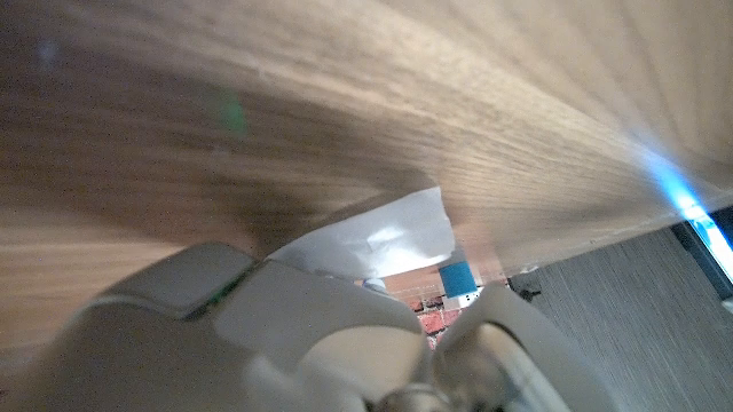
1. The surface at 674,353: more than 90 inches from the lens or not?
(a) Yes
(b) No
b
